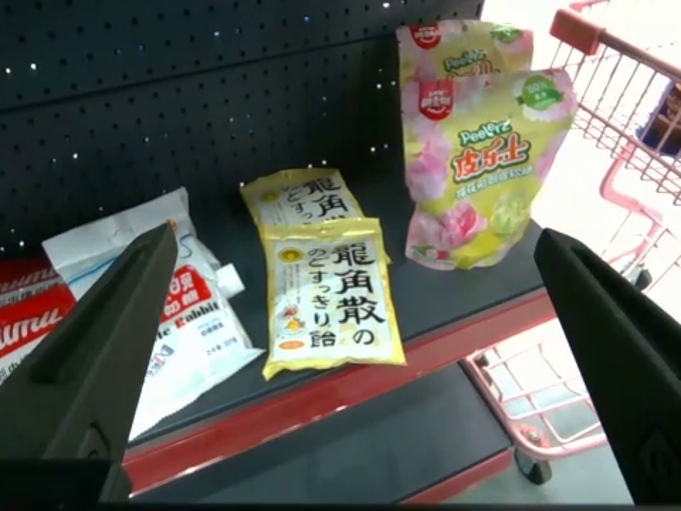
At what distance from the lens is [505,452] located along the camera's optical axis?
31.34 inches

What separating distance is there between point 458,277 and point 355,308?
139 millimetres

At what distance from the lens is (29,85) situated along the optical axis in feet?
1.406

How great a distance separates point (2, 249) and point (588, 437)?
3.202 ft

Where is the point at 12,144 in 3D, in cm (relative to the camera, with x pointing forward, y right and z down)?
(45.3, -32.9, -11.2)

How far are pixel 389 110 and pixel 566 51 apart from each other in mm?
217

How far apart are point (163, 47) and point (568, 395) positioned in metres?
0.903

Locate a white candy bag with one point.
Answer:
(176, 304)

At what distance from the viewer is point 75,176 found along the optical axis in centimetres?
50.4

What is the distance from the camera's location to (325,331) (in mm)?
439

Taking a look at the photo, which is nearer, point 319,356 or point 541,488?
point 319,356

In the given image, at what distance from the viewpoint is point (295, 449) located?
0.772m

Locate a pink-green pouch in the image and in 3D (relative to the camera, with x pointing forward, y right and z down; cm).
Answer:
[474, 144], at (44.9, 12.7, -10.5)

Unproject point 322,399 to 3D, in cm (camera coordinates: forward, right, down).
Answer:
(43.2, -1.7, 13.5)

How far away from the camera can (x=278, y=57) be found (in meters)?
0.515

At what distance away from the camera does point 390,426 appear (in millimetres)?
806

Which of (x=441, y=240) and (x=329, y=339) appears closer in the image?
(x=329, y=339)

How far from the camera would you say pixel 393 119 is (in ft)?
2.092

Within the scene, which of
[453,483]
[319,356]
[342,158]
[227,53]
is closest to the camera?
[319,356]
